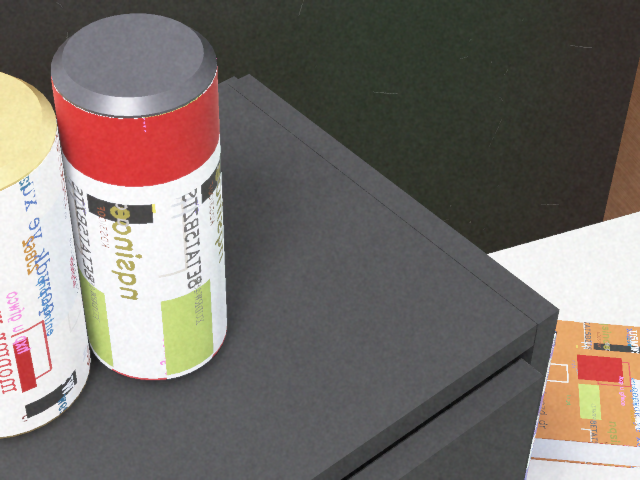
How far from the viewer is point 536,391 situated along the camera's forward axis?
0.545m

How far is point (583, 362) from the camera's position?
1.090 m

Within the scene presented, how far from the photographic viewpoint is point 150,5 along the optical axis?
4.181 feet

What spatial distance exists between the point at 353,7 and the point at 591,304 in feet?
1.311

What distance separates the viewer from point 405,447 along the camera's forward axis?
1.683 feet

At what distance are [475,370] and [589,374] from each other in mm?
580

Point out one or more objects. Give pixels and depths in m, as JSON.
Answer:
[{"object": "can", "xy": [144, 191], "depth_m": 0.444}]

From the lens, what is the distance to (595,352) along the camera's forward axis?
1.098 meters

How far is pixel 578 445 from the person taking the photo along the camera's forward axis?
1.040m

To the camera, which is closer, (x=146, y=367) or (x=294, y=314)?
(x=146, y=367)

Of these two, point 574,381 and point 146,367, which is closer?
point 146,367

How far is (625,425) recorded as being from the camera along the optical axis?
41.16 inches

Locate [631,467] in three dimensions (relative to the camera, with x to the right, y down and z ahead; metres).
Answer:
(0.238, 0.174, 1.050)

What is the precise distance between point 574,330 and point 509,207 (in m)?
0.566

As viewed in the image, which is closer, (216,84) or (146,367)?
(216,84)

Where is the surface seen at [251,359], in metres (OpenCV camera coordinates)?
(-0.026, 0.046, 0.524)

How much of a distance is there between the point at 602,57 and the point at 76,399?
115.7 centimetres

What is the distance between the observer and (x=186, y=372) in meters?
0.511
